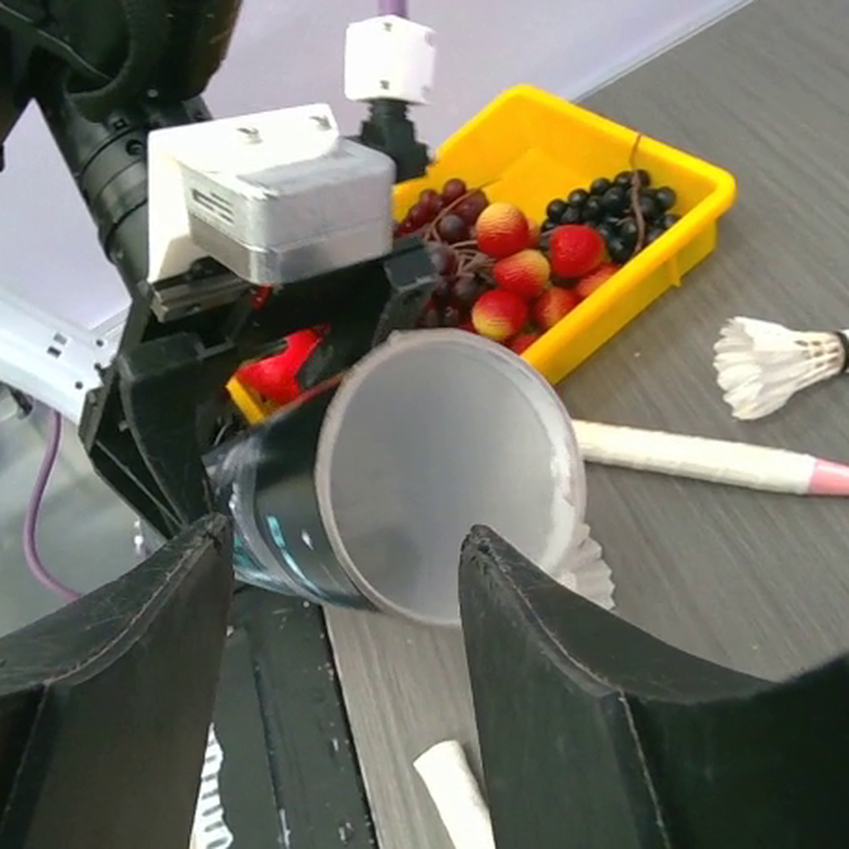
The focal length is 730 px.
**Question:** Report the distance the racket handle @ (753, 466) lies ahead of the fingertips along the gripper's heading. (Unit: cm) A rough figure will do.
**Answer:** 19 cm from the fingertips.

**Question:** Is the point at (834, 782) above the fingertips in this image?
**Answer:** No.

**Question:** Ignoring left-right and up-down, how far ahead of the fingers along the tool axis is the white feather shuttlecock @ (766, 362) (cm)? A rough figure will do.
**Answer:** 23 cm more.

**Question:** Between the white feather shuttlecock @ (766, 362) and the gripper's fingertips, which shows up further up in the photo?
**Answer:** The white feather shuttlecock @ (766, 362) is further up in the photo.

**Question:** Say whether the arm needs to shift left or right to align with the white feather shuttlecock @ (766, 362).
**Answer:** For the white feather shuttlecock @ (766, 362), it's right.

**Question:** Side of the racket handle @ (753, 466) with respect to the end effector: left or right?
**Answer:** Going by the photo, right.

